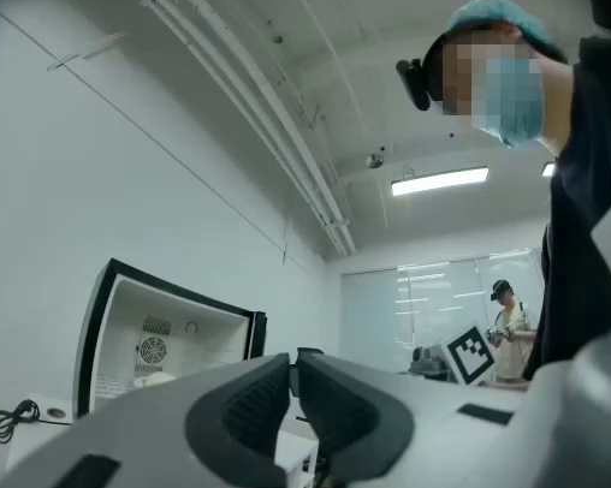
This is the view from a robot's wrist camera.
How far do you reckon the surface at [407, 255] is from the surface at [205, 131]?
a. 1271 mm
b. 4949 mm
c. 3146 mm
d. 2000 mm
c
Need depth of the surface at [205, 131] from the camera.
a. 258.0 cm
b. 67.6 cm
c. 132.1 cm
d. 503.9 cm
c
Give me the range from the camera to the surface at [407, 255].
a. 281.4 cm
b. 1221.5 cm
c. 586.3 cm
a
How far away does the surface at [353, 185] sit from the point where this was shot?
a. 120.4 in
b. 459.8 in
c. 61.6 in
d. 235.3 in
a
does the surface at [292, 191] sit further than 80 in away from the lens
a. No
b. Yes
b
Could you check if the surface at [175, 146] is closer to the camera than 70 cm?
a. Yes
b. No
b
